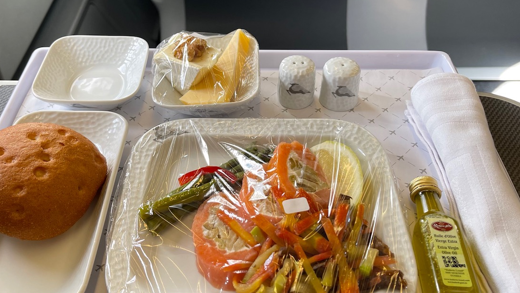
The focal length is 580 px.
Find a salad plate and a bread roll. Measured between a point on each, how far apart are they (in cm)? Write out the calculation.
Salad plate: at (171, 249), depth ~ 37.3 cm
Bread roll: at (32, 180), depth ~ 36.5 cm
Offset in the image plane ~ 9.8 cm
Depth offset = 37.3 - 36.5 = 0.8 cm
Distance = sqrt(offset in the image plane**2 + depth offset**2) = sqrt(9.8**2 + 0.8**2) = 9.8 cm
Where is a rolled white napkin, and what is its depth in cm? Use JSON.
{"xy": [489, 208], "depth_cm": 36.7}
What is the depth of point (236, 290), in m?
0.344
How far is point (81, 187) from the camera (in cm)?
38.2
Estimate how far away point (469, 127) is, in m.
0.413
